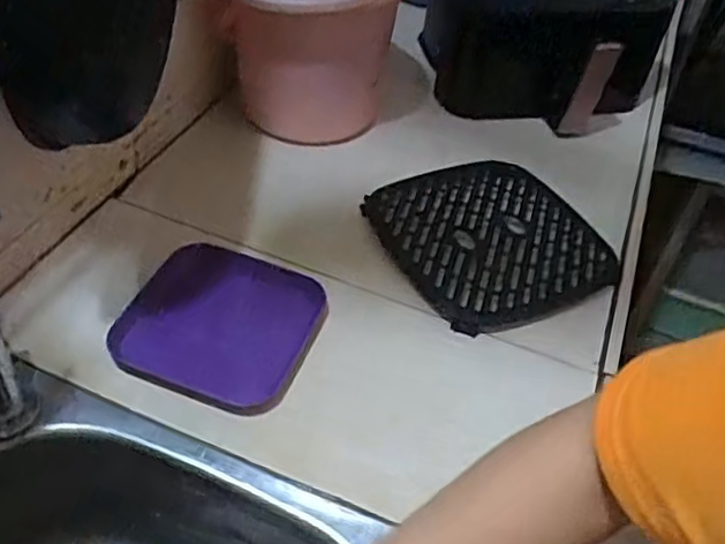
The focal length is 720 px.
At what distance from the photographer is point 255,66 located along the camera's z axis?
0.718 metres

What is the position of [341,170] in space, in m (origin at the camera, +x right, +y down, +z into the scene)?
(-0.023, -0.115, 0.810)

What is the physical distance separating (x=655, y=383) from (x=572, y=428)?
7.0cm

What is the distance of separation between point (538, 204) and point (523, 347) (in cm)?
17.6

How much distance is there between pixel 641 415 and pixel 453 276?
0.314 metres

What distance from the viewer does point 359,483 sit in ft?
1.655

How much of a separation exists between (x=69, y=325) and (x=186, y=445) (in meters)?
0.148

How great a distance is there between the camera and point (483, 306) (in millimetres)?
624

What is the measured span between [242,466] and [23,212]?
11.22 inches

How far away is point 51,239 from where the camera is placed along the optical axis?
62.5 centimetres

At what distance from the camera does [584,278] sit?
2.142 ft

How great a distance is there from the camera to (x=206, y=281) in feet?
1.959

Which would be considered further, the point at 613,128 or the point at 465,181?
the point at 613,128

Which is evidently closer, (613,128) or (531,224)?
(531,224)

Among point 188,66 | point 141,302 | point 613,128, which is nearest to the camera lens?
point 141,302

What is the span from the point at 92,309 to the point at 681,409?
45.5 cm

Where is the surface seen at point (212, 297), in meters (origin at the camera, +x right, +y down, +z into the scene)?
(-0.123, 0.021, 0.588)

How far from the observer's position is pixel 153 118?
0.726m

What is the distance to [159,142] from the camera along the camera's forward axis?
0.736 metres

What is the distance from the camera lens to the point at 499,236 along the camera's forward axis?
2.220ft

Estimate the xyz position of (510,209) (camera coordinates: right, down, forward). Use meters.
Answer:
(0.145, -0.062, 0.705)

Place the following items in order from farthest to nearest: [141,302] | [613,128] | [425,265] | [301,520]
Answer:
[613,128] > [425,265] > [141,302] > [301,520]

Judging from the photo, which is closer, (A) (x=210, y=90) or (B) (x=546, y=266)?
(B) (x=546, y=266)
